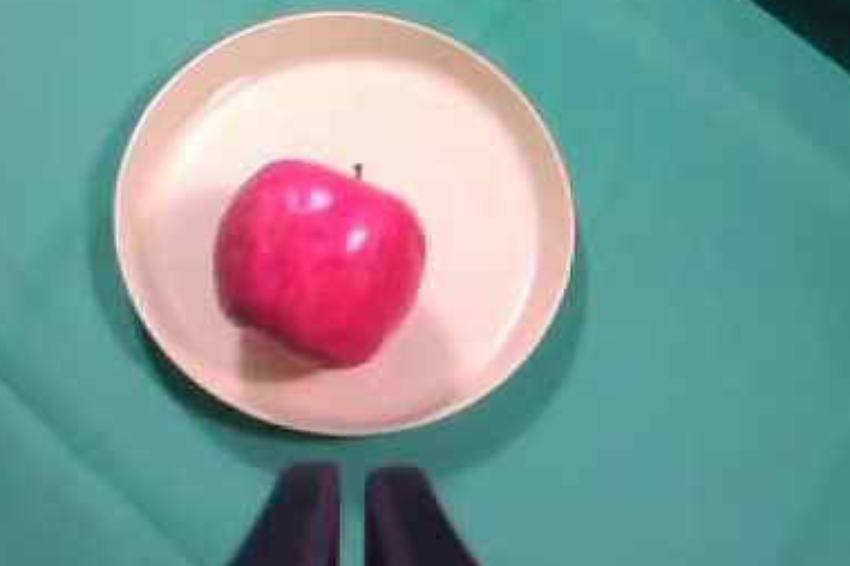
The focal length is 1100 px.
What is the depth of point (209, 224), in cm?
44.9
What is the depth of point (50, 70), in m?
0.475
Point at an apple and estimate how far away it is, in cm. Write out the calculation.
Location: (318, 262)
Opposite edges: (226, 210), (415, 301)
Apparent size = sqrt((415 - 226)^2 + (301 - 210)^2) = 210 px
Real size ≈ 7.9 cm
Distance from the camera = focal length * real size / apparent size = 1100 * 7.9 / 210 = 41.4 cm
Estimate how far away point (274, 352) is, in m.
0.430
